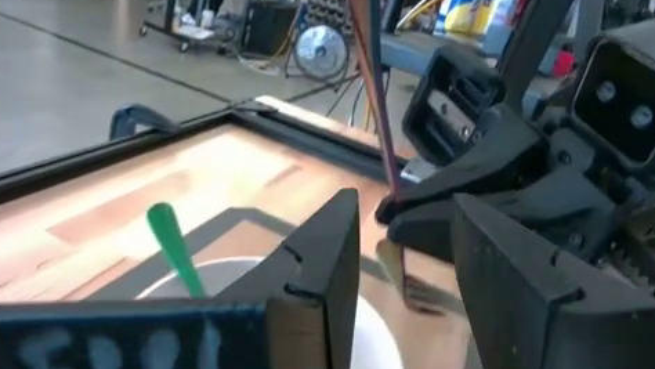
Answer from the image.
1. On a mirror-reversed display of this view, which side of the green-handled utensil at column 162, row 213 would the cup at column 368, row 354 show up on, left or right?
Left
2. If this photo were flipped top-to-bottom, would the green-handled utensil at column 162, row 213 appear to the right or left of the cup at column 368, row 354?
Left
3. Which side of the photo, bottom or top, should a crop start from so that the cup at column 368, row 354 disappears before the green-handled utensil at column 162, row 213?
Bottom
